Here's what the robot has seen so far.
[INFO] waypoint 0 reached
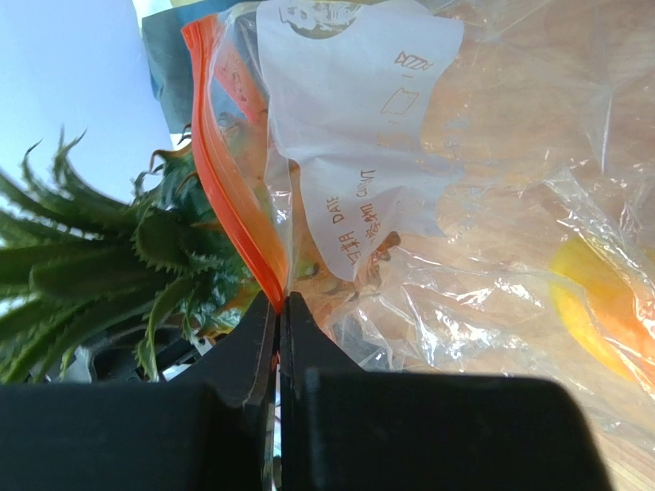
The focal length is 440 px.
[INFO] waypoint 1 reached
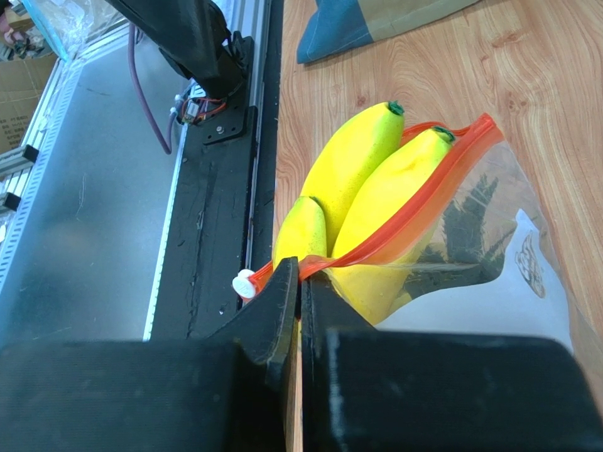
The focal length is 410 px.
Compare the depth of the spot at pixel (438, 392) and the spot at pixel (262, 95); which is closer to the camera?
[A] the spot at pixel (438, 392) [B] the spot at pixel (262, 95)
A
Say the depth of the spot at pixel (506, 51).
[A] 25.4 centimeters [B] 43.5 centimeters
B
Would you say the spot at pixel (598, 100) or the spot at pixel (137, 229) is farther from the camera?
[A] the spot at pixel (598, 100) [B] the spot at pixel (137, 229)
B
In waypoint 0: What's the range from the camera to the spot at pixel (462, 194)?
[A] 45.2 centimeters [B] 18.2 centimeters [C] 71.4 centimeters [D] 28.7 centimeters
D
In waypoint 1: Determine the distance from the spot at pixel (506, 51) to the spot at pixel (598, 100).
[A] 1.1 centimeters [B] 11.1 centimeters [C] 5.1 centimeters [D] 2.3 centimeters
B
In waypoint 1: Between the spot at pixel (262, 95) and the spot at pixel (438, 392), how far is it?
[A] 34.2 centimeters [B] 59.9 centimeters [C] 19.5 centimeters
B
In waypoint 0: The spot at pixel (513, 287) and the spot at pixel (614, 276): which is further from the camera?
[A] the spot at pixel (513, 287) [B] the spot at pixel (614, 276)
A
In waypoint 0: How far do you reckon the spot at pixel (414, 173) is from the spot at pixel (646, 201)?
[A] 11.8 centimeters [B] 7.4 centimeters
A
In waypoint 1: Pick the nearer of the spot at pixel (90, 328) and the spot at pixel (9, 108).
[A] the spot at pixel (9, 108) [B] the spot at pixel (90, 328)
B
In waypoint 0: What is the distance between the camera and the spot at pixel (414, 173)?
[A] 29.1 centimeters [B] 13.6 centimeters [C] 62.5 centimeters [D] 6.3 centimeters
A
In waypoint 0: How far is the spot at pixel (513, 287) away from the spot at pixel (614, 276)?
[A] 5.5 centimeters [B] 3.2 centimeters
A
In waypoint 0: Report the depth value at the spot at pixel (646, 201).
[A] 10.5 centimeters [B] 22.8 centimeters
B
